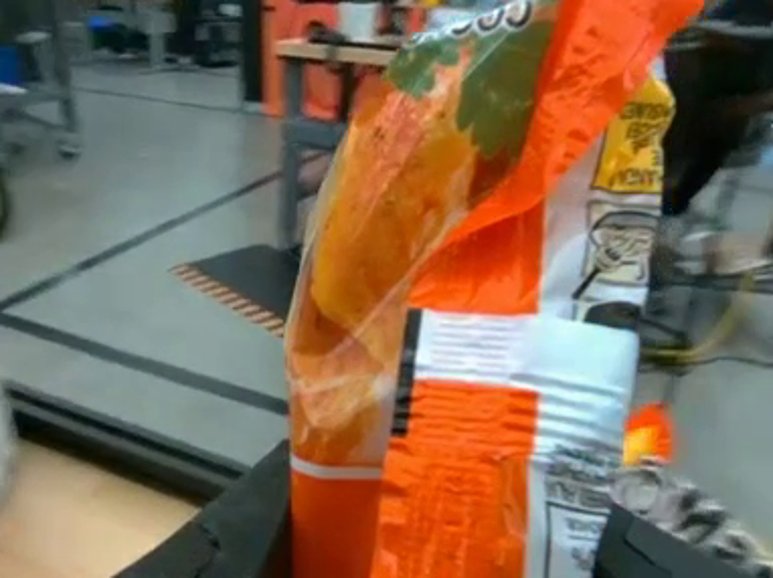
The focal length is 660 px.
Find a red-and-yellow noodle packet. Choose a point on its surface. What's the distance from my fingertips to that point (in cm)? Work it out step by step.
Where the fingertips would meet: at (382, 464), depth ~ 10.9 cm
Red-and-yellow noodle packet: at (484, 223), depth ~ 7.2 cm
Ahead = object depth - fingertip depth = 7.2 - 10.9 = -3.7 cm
Right of the fingertips ~ 0.8 cm
Down from the fingertips ~ -3.3 cm
Total distance = sqrt(ahead**2 + right**2 + down**2) = sqrt((-3.7)**2 + 0.8**2 + (-3.3)**2) = 5.0 cm
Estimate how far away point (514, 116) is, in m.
0.07
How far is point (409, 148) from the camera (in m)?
0.08
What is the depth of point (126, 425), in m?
0.33
